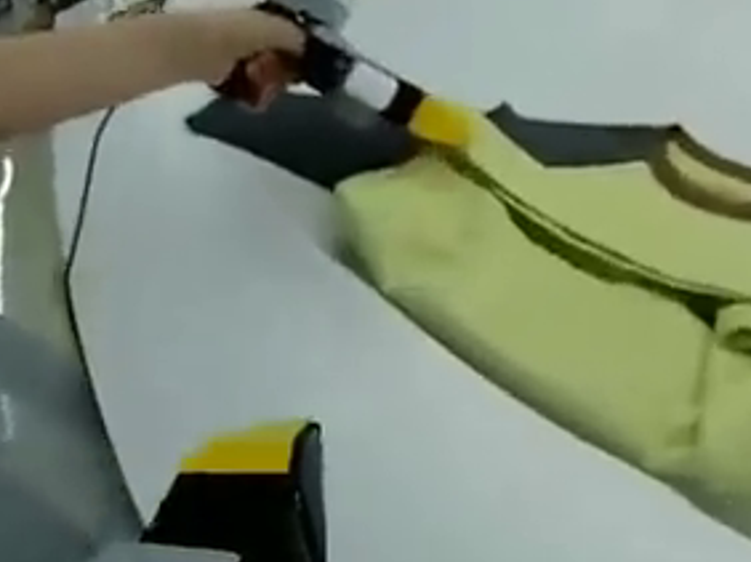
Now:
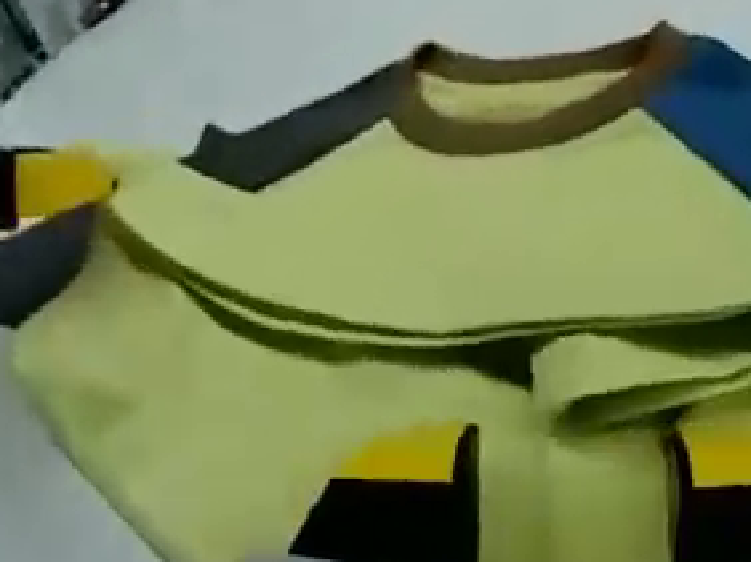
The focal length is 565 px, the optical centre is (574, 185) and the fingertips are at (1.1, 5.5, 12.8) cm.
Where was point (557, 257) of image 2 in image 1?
[734, 273]
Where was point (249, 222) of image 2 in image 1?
[553, 186]
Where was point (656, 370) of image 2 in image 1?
out of view
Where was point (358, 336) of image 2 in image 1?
[632, 267]
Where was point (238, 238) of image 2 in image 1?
[553, 194]
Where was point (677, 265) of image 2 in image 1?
out of view
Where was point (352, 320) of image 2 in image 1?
[631, 259]
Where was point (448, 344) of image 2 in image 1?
[684, 288]
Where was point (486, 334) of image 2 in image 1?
[706, 289]
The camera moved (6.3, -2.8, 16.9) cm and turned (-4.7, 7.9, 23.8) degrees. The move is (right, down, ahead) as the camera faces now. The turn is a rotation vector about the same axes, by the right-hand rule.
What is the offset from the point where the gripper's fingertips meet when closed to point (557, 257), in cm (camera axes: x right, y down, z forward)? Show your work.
In image 1: (734, 273)
Lens distortion: too large to triangulate
Depth by eye ≈ 16.4 cm
Right of the camera = (x - centre x) * depth / focal length = (557 - 574) * 16.4 / 565 = -0.5 cm
Down from the camera = (y - centre y) * depth / focal length = (257 - 185) * 16.4 / 565 = 2.1 cm
Offset = (right, down, depth) - fingertips = (-0.5, 2.1, 16.4) - (1.1, 5.5, 12.8) = (-1.6, -3.4, 3.6) cm
Between the fingers? no
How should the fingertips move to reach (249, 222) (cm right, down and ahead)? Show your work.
In image 1: (553, 186)
Lens distortion: too large to triangulate
Depth by eye ≈ 20.4 cm
Right of the camera ≈ -13.4 cm
Down from the camera ≈ 1.5 cm
Offset = (right, down, depth) - fingertips = (-13.4, 1.5, 20.4) - (1.1, 5.5, 12.8) = (-14.5, -4.0, 7.6) cm
Between the fingers? no
